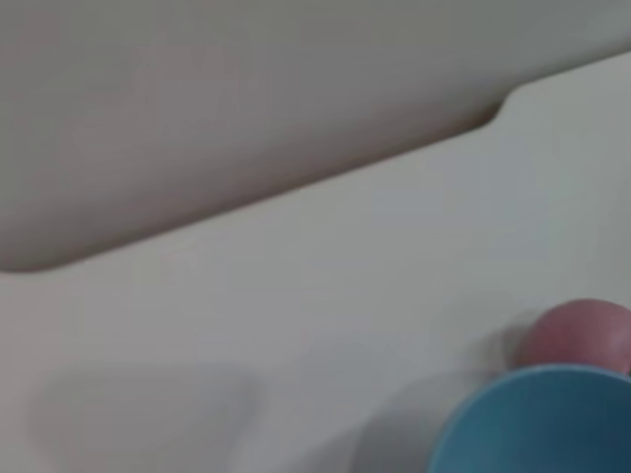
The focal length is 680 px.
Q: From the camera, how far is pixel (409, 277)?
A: 40.2 cm
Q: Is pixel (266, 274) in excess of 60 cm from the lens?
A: no
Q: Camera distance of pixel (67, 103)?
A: 31.1 cm
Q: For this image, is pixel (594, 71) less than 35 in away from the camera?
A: yes
